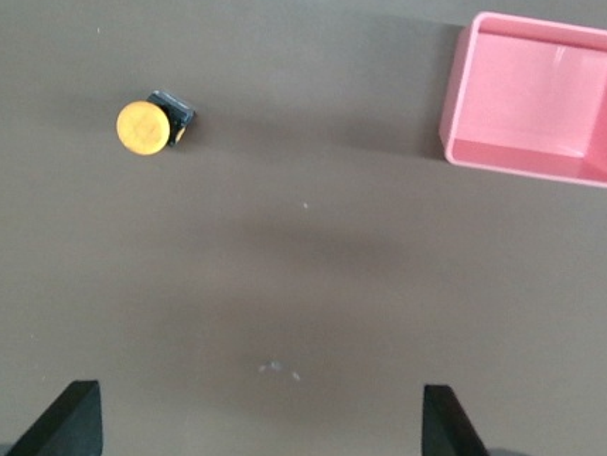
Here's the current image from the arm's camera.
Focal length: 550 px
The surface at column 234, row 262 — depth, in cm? 50.7 cm
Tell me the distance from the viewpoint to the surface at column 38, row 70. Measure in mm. 455 mm
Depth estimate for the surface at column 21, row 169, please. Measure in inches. 19.1 in
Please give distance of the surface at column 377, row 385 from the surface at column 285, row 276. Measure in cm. 14.5 cm
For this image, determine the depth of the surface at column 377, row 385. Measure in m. 0.544 m
